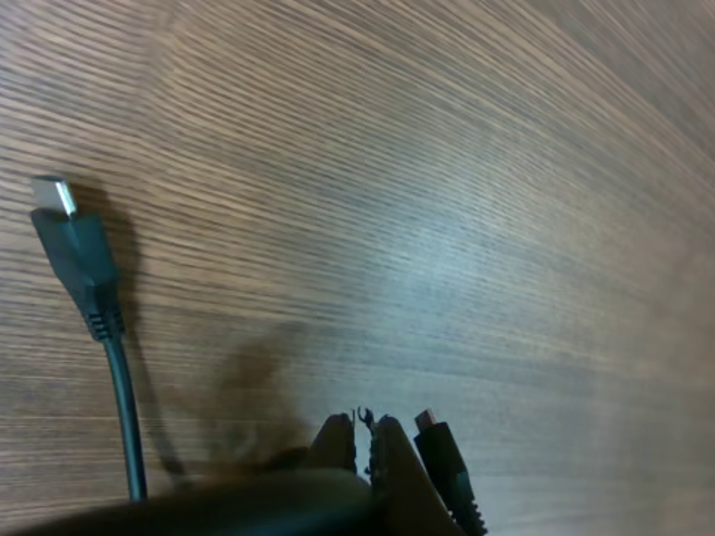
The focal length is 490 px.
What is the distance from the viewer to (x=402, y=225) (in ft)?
0.670

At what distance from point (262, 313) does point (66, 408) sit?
73 mm

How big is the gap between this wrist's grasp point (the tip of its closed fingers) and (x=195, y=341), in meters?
0.102

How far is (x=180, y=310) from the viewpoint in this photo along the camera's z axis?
0.562ft

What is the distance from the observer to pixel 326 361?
0.684 feet

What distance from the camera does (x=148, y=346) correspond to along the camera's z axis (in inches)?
6.70

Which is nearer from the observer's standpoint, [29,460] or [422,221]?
[29,460]

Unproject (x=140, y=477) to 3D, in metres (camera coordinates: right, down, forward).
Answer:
(-0.076, 0.073, 0.169)

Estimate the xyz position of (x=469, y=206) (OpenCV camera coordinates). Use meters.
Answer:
(0.051, -0.028, 0.218)

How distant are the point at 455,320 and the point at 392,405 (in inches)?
2.03

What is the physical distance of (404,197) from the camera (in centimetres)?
20.0

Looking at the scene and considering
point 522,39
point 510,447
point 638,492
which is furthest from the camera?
point 638,492

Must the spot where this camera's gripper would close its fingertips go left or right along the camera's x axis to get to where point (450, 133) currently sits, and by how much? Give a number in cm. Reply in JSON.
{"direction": "right", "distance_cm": 3.8}

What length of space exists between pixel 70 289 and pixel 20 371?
36 millimetres

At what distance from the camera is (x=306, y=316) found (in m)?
0.197

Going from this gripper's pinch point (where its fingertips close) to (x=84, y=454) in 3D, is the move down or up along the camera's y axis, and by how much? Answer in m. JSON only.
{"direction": "down", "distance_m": 0.032}

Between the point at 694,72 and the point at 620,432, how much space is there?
0.253 metres

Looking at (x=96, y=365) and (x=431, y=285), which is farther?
(x=431, y=285)

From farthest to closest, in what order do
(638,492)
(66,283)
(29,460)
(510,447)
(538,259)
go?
(638,492), (510,447), (538,259), (29,460), (66,283)

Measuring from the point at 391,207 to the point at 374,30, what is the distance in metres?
0.066

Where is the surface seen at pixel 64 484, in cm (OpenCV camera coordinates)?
(-10.4, 7.7, 17.2)

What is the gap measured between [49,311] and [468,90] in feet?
0.567

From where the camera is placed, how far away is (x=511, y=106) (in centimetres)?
21.1

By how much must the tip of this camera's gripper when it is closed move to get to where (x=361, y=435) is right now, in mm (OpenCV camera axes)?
(1, 47, 138)

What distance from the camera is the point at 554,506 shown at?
35.0 centimetres

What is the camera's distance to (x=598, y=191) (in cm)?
25.7

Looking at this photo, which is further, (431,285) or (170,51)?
(431,285)
